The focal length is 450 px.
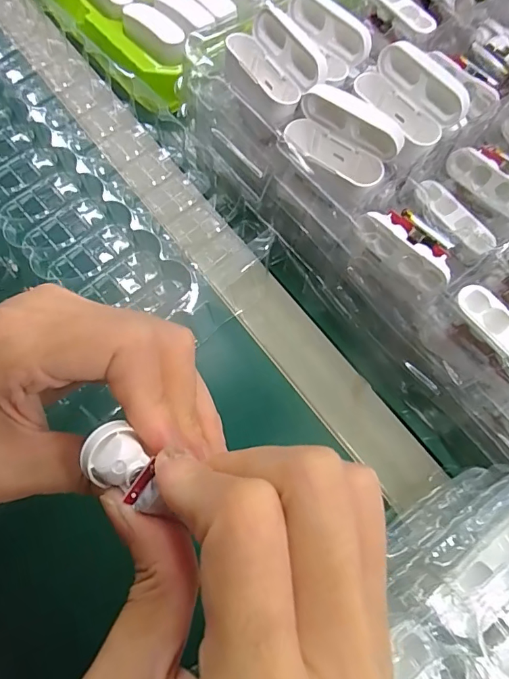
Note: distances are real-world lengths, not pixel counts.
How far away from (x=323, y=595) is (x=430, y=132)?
275 millimetres

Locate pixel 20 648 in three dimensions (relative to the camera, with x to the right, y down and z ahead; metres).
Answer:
(-0.141, 0.185, 0.272)

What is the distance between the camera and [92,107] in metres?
0.355

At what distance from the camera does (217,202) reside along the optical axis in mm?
349

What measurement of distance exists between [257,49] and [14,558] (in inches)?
14.39

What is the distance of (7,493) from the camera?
0.151 meters

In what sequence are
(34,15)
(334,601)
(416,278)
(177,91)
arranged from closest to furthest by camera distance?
(334,601)
(416,278)
(177,91)
(34,15)

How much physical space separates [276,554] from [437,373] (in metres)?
0.220

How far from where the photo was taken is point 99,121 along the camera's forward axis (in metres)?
0.353

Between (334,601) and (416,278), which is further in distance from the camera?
(416,278)

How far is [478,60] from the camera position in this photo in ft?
1.061

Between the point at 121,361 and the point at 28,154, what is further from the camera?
the point at 28,154

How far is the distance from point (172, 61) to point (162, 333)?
0.302 meters

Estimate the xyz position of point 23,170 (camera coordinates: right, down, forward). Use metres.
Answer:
(-0.178, -0.131, 0.336)

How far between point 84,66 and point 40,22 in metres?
0.059

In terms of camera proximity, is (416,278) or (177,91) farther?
(177,91)

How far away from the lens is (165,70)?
1.161 feet

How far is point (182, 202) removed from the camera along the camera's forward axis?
13.20 inches

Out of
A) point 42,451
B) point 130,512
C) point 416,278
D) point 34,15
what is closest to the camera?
point 130,512

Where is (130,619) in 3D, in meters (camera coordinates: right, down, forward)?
(-0.033, 0.074, 0.122)

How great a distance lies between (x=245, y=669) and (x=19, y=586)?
0.882 feet

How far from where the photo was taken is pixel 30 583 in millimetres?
291

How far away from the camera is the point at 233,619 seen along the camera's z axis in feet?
0.293
